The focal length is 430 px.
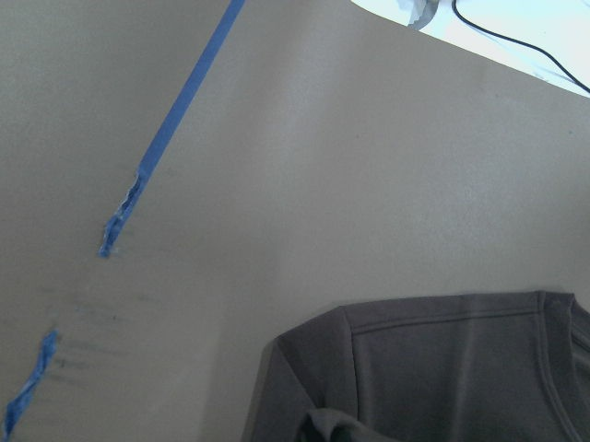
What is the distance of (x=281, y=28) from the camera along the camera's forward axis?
1.077ft

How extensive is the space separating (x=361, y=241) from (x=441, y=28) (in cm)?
34.4

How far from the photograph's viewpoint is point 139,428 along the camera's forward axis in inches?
8.77

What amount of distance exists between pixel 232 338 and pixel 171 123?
0.146 meters

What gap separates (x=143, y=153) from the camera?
276 millimetres

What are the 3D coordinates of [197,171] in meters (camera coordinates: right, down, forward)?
(-0.063, -0.034, 0.278)

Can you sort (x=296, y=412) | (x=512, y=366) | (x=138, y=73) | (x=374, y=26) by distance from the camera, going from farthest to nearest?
1. (x=374, y=26)
2. (x=138, y=73)
3. (x=512, y=366)
4. (x=296, y=412)

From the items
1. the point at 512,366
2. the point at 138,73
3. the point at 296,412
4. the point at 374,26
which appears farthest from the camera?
the point at 374,26

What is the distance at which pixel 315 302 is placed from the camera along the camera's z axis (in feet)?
0.852

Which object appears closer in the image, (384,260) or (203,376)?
(203,376)

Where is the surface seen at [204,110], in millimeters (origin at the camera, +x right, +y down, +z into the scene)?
(-62, -78, 294)

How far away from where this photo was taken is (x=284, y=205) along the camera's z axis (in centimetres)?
27.8

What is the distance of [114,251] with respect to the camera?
25.2 centimetres

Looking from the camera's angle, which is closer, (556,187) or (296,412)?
(296,412)

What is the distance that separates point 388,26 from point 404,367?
0.262 m

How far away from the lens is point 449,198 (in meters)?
0.299

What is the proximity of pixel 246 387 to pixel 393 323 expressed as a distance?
0.095m

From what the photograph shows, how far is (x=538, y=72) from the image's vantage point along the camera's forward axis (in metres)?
0.493

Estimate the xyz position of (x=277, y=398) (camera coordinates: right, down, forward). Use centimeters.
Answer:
(-1.0, 9.7, 23.7)

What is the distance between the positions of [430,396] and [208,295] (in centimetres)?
14.2

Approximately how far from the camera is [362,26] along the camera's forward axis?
0.341 meters

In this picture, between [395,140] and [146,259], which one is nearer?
[146,259]

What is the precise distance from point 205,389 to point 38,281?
0.366 ft
